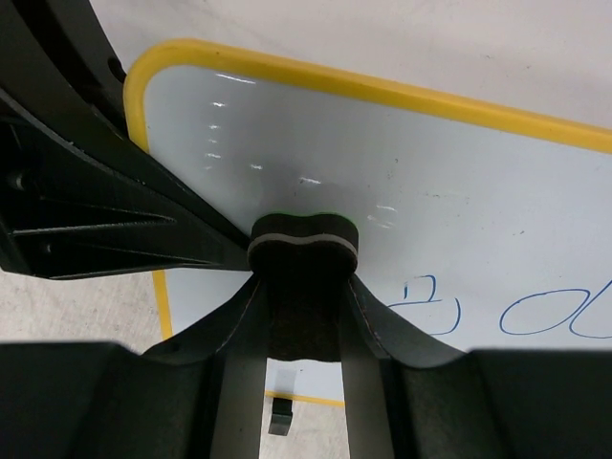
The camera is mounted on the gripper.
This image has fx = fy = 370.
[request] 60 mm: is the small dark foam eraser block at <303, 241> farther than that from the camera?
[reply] yes
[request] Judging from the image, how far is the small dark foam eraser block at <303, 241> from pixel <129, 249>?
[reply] 6.6 cm
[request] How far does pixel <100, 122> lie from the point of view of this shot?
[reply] 10.9 cm
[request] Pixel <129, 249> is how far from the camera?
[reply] 13.9 cm
